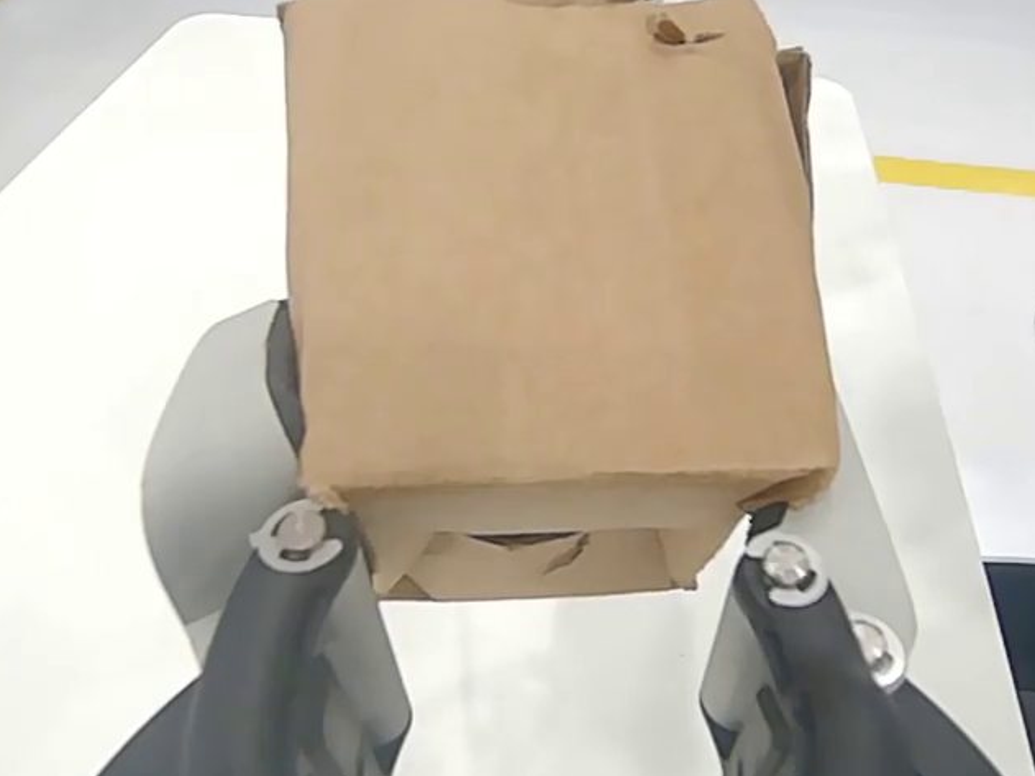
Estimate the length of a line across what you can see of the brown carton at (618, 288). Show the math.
Actual size ≈ 7.0 cm
Endpoints: (290, 301), (814, 281)
Apparent size = √((814 − 290)² + (301 − 281)²) = 524 px
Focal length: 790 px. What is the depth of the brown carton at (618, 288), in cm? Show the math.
Distance from the camera = focal length × actual size ÷ apparent size = 790 × 7.0 ÷ 524 = 10.6 cm
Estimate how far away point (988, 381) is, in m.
1.249
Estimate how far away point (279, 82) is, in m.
0.624
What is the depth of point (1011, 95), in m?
1.849
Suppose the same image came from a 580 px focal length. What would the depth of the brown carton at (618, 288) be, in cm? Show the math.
Distance from the camera = focal length × actual size ÷ apparent size = 580 × 7.0 ÷ 524 = 7.7 cm
